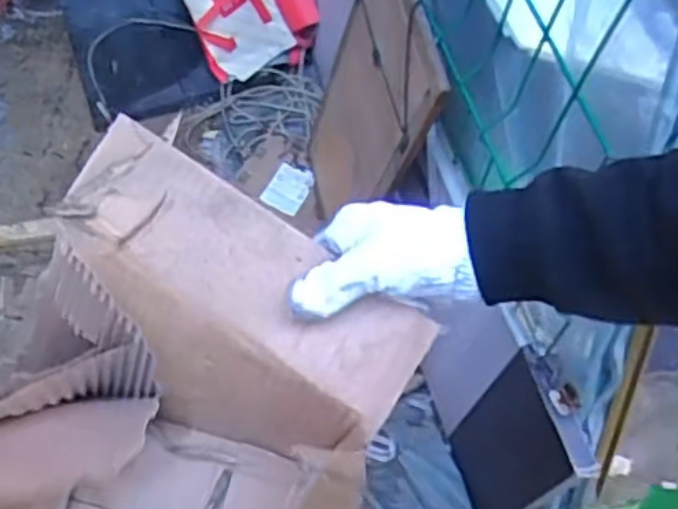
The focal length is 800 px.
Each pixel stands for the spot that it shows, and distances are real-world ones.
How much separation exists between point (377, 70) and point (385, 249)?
783 mm

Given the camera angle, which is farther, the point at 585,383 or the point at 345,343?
the point at 585,383

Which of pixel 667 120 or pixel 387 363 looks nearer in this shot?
pixel 387 363

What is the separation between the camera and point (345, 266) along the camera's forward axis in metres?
0.488

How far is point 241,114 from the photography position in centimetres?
174.9

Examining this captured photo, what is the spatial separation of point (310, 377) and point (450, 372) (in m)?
0.902

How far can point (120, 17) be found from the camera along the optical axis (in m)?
1.830

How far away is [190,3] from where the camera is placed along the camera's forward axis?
5.913 feet

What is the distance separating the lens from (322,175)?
156.3cm

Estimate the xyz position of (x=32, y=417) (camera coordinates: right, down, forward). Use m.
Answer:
(-0.201, 0.106, 0.511)

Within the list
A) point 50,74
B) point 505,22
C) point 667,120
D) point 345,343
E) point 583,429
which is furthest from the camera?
point 50,74

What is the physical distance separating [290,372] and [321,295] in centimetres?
5.2

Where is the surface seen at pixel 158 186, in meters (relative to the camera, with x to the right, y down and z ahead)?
(-0.117, -0.044, 0.507)

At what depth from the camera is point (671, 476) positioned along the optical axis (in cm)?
144.3

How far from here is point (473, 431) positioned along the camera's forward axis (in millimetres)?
1338

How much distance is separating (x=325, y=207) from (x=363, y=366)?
3.598 feet

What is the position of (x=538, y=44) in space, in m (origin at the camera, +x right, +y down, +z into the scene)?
(0.213, -0.228, 0.878)

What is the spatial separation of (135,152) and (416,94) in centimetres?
70.2

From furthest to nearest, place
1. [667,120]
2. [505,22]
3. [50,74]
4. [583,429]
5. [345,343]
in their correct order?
[50,74] → [583,429] → [505,22] → [667,120] → [345,343]

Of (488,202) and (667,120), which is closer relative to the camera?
(488,202)

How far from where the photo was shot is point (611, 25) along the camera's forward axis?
0.721 meters

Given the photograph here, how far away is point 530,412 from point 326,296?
821mm

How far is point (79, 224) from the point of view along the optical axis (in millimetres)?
513
